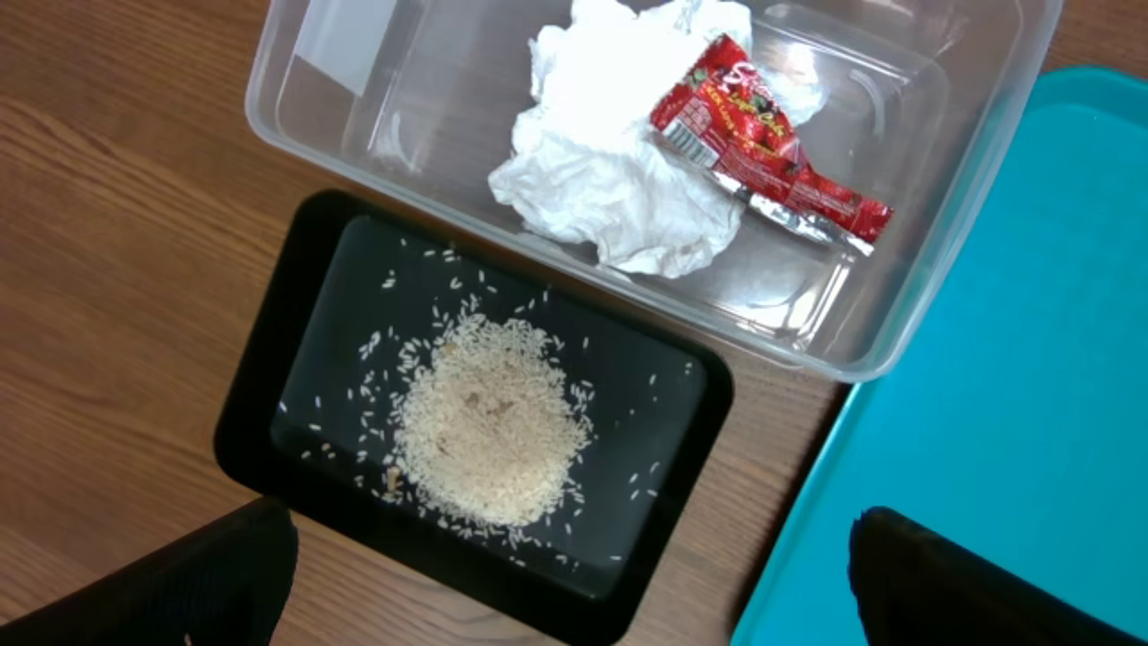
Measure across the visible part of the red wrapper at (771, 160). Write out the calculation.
Real size: about 11.1 cm
Endpoints: (687, 76), (836, 225)
Size in the image = sqrt((836 - 687)^2 + (225 - 76)^2) = 211 px
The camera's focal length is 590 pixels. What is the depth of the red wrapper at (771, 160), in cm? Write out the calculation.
Distance = focal length * real size / size in the image = 590 * 11.1 / 211 = 31.0 cm
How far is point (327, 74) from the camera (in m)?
0.31
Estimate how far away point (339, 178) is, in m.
0.37
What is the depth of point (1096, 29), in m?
0.32
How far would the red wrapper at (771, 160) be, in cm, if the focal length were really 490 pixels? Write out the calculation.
Distance = focal length * real size / size in the image = 490 * 11.1 / 211 = 25.8 cm
